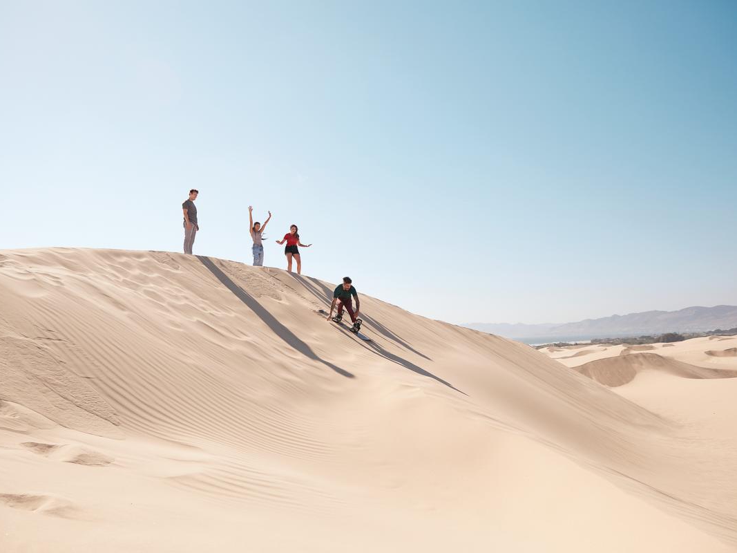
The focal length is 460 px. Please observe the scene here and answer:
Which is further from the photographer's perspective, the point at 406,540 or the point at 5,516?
the point at 406,540

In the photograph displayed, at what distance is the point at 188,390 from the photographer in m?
5.54

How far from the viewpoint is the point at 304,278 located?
12.4 metres

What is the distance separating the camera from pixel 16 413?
12.0 feet

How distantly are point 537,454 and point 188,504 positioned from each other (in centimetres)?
347

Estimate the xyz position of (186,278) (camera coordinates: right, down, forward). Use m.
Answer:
(-3.82, 0.06, 9.57)

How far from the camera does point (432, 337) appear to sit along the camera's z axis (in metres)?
12.4

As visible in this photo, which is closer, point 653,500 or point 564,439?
point 653,500

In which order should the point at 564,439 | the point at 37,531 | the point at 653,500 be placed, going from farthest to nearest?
the point at 564,439
the point at 653,500
the point at 37,531

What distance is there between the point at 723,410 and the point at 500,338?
6061mm

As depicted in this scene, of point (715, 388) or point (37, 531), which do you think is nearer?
point (37, 531)

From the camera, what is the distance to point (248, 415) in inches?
221

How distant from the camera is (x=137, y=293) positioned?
7.90m

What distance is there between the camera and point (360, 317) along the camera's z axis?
11537 millimetres

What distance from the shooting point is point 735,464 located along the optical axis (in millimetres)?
8617

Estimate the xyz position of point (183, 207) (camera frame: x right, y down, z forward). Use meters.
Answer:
(-4.16, -1.55, 10.29)

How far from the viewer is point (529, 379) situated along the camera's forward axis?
1185cm

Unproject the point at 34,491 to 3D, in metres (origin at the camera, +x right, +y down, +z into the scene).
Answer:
(-1.75, 1.13, 2.39)

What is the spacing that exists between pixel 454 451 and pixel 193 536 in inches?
136

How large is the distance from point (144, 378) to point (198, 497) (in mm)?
2746

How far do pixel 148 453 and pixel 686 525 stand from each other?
4.08 meters

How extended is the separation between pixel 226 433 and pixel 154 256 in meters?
6.35

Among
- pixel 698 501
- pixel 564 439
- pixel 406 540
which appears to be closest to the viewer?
pixel 406 540
